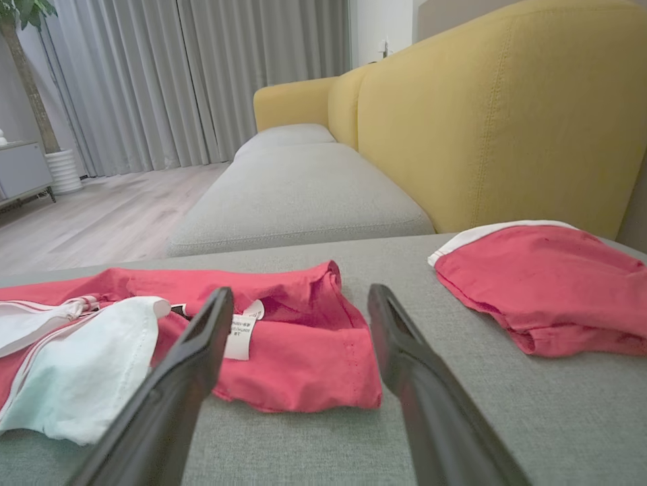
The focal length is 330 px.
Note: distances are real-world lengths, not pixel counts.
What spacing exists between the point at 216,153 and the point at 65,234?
6.649 feet

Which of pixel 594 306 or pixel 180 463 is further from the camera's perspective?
pixel 594 306

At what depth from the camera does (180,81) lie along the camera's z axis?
3.302 meters

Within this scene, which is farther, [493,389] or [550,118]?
[550,118]

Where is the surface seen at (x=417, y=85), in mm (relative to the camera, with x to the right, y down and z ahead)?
(211, -356, 800)

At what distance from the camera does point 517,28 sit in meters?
0.525

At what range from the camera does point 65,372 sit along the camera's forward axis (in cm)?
20.1

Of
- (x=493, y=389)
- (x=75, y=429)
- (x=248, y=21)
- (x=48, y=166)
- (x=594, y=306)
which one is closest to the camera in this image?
(x=75, y=429)

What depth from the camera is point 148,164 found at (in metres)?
3.543

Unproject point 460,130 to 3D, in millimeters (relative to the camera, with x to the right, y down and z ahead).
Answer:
(237, -194, 614)

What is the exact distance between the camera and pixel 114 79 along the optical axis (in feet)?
10.569

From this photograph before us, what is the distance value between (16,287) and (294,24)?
11.737ft

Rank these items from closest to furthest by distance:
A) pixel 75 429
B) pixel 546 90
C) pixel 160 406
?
pixel 160 406 < pixel 75 429 < pixel 546 90

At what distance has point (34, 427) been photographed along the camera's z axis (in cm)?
19.1

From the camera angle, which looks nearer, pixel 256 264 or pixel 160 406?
pixel 160 406

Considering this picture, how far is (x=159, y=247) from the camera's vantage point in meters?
1.520

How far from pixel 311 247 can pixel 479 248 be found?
0.211 m

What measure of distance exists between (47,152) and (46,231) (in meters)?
1.332

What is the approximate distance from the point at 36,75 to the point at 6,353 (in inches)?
152.31

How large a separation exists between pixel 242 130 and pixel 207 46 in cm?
80.5

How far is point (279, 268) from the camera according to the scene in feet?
1.289

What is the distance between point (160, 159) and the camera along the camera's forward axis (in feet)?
11.620

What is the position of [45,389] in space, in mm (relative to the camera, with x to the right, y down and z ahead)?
(-187, 98, 199)
